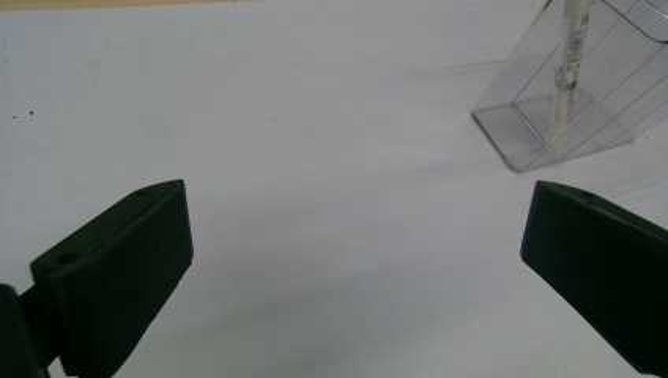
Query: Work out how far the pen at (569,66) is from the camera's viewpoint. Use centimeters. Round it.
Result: The pen at (569,66) sits about 18 cm away.
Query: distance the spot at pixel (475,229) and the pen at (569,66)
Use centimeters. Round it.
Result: ~10 cm
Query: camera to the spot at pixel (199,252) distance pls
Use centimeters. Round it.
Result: That's 17 cm.
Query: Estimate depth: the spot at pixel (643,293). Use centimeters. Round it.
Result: The spot at pixel (643,293) sits about 6 cm away.
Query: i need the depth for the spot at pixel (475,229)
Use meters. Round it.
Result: Estimated at 0.20 m.
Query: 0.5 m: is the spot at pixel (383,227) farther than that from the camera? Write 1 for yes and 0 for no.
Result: 0
